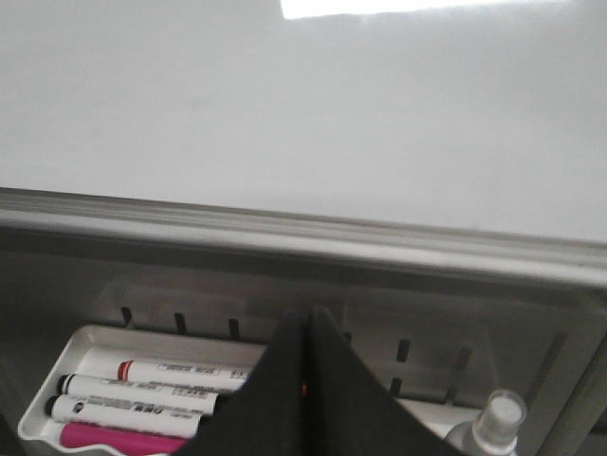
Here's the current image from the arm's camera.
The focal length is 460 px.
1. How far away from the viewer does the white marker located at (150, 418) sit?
301 millimeters
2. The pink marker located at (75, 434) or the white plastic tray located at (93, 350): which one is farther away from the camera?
the white plastic tray
